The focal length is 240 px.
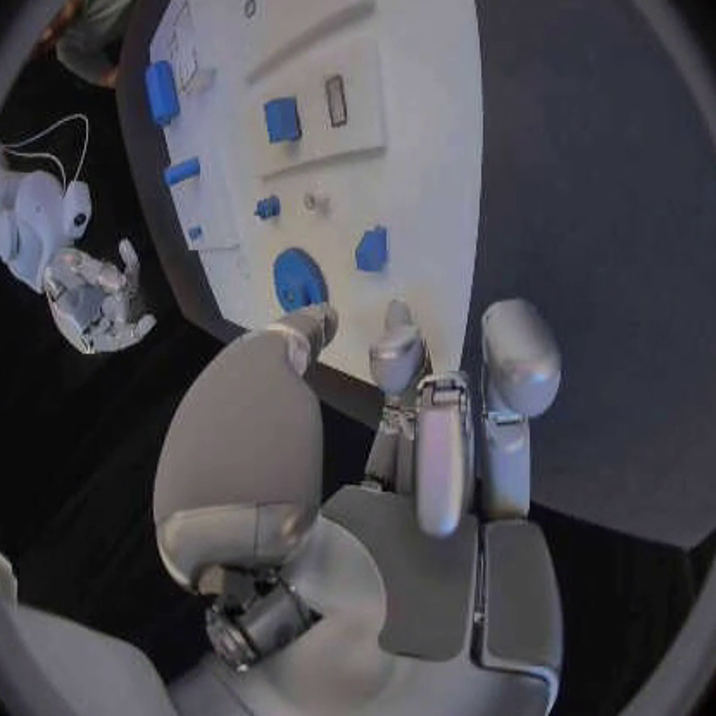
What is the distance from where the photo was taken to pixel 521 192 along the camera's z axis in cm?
9.2

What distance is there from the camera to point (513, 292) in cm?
12.1

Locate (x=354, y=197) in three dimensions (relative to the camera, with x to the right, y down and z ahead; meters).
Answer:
(-0.002, -0.082, 0.140)

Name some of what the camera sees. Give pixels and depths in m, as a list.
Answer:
- disc (301, 276): 0.185 m

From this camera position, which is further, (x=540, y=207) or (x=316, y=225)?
(x=316, y=225)

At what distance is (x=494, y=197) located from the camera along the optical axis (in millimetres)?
101

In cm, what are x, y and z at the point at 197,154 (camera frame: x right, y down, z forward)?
(-17.6, -18.0, 18.8)

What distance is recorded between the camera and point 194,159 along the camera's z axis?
0.579 feet

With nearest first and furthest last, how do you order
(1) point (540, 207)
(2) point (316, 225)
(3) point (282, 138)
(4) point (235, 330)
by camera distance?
(1) point (540, 207) → (3) point (282, 138) → (2) point (316, 225) → (4) point (235, 330)

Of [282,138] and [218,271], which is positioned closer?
[282,138]

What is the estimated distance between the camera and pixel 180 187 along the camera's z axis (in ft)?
0.766

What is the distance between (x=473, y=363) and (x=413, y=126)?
0.126 metres

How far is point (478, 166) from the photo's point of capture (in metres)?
0.096

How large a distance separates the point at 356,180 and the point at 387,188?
0.021 metres

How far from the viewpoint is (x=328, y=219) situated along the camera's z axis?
0.519ft

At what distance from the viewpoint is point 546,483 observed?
0.169 metres

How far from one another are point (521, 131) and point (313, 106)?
0.119 metres

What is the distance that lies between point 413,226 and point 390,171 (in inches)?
1.15
